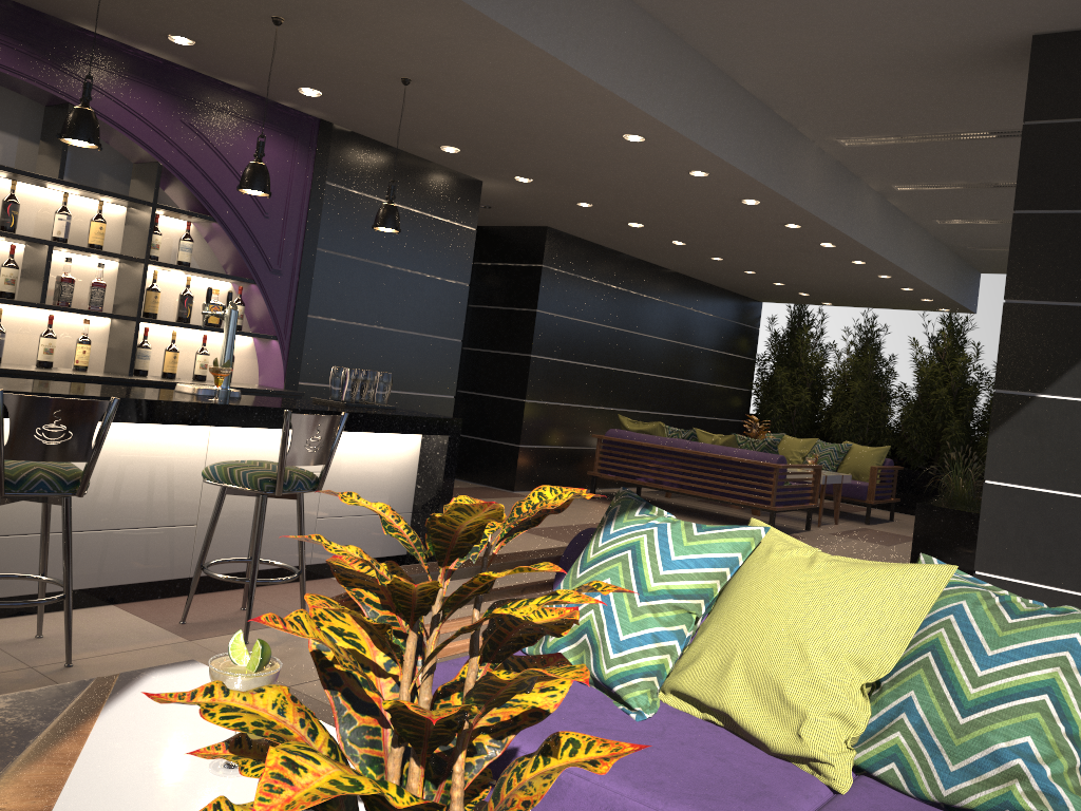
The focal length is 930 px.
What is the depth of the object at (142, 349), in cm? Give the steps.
Endpoints: (147, 327), (140, 376)
Physical span: about 30.0 cm
Apparent span = sqrt((147 - 140)^2 + (376 - 327)^2) = 49 px
Distance from the camera = focal length * physical span / apparent span = 930 * 30.0 / 49 = 569.4 cm
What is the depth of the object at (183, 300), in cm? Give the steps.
Endpoints: (188, 276), (183, 324)
Physical span: about 29.8 cm
Apparent span = sqrt((188 - 183)^2 + (324 - 276)^2) = 48 px
Distance from the camera = focal length * physical span / apparent span = 930 * 29.8 / 48 = 577.4 cm
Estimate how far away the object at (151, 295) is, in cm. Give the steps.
Endpoints: (156, 270), (149, 318)
Physical span: about 29.2 cm
Apparent span = sqrt((156 - 149)^2 + (318 - 270)^2) = 49 px
Distance from the camera = focal length * physical span / apparent span = 930 * 29.2 / 49 = 554.2 cm
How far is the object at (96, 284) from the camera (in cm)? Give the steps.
Endpoints: (102, 262), (94, 311)
Physical span: about 28.4 cm
Apparent span = sqrt((102 - 94)^2 + (311 - 262)^2) = 50 px
Distance from the camera = focal length * physical span / apparent span = 930 * 28.4 / 50 = 528.2 cm
